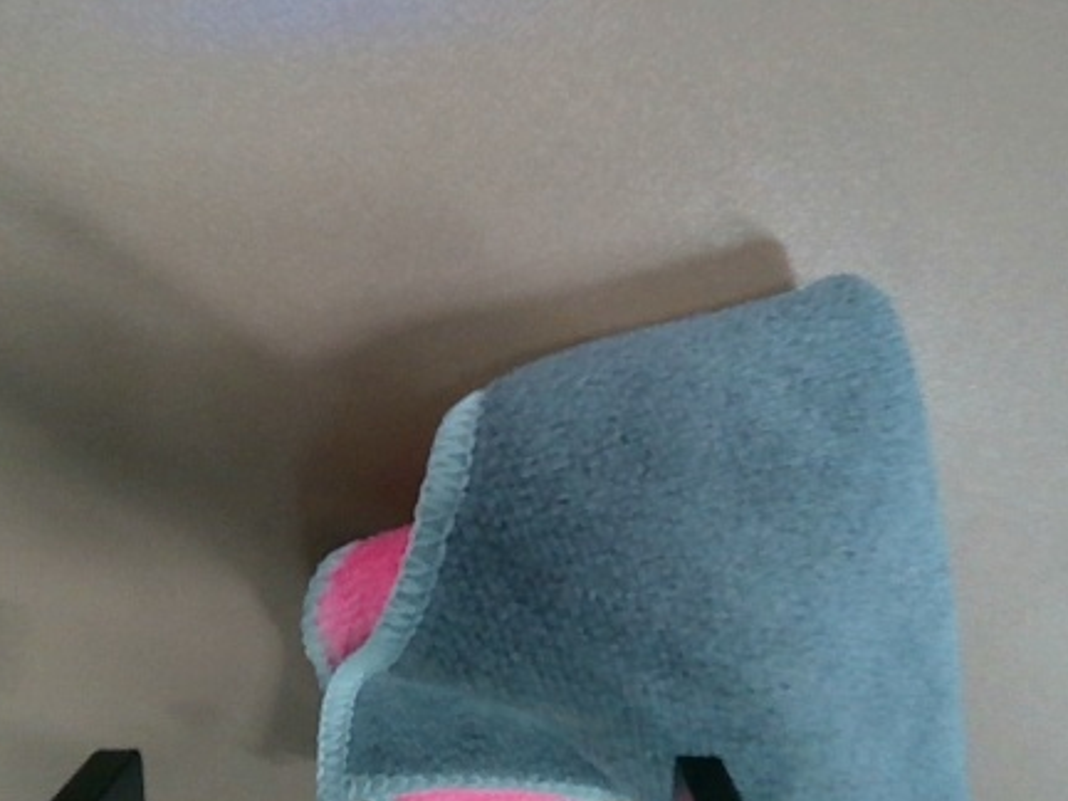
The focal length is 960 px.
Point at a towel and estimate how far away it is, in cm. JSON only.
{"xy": [723, 552], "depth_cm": 15.8}
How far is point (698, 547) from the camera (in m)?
0.16
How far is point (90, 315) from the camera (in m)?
0.15
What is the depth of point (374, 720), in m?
0.16
